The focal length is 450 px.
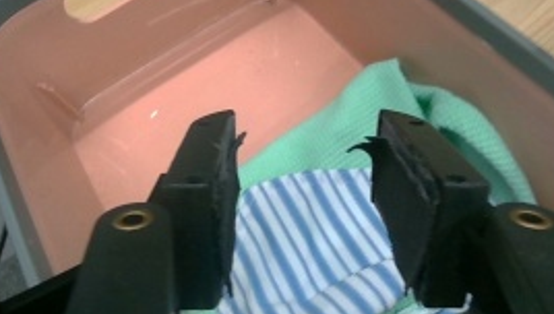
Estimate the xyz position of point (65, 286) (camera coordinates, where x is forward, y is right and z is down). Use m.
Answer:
(0.069, -0.033, 0.020)

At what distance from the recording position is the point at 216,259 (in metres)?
0.081

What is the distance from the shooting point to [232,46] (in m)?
0.292

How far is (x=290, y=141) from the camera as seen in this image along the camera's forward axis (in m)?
0.235

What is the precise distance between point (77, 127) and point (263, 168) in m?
0.130

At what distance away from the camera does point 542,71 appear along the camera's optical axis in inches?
6.30

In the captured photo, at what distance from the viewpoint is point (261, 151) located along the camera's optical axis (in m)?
0.238

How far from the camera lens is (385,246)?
0.646ft

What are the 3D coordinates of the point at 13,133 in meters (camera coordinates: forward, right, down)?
(0.202, -0.120, -0.011)

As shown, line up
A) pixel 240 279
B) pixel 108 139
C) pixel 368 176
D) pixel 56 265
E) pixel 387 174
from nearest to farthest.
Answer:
pixel 387 174, pixel 56 265, pixel 240 279, pixel 368 176, pixel 108 139

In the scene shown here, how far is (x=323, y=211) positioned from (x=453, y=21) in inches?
3.94

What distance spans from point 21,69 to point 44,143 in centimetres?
4.4

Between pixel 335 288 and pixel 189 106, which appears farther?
pixel 189 106

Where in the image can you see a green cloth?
(447, 122)

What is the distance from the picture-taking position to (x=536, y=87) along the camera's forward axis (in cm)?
16.5

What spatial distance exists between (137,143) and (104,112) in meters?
0.035

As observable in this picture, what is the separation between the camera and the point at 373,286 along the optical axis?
178mm

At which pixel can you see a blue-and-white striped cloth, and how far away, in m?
[302,259], 0.198 m

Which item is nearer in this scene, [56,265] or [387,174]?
[387,174]
